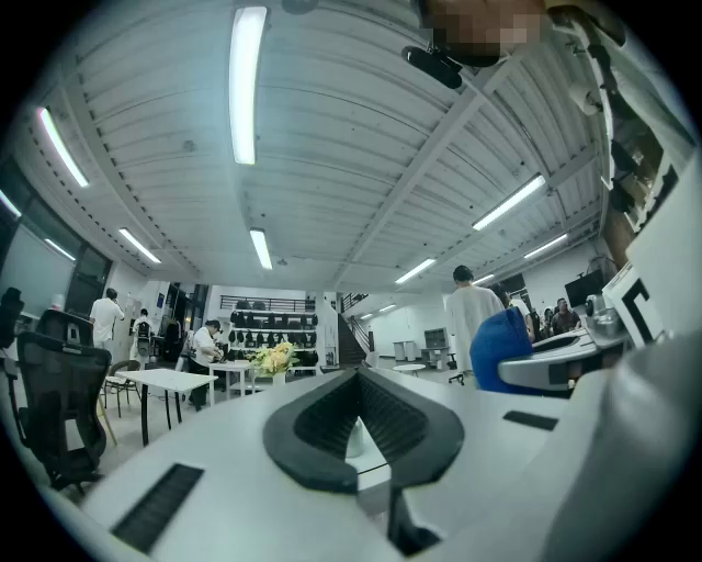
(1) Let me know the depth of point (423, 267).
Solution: about 301 centimetres
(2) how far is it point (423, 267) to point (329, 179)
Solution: about 226 centimetres
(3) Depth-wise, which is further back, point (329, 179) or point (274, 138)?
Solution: point (329, 179)
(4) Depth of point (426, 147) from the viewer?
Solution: about 130 centimetres
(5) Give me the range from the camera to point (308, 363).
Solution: about 338 centimetres
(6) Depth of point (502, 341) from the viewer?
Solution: about 14 centimetres
